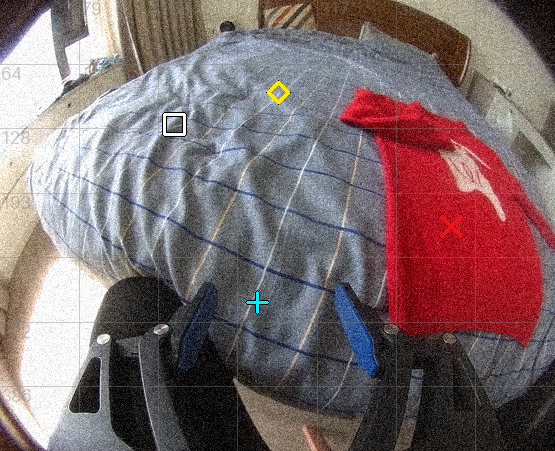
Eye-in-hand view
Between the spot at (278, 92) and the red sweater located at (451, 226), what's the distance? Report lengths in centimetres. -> I'd say 33.3 cm.
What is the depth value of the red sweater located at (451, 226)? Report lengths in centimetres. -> About 16.0 cm.
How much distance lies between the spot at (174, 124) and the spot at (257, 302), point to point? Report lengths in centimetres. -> Close to 25.8 cm.
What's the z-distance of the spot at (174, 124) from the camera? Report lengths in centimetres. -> It's about 25.1 cm away.
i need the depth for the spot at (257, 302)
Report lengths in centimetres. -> About 15.5 cm from the camera.
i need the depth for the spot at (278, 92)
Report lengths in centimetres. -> About 31.9 cm.
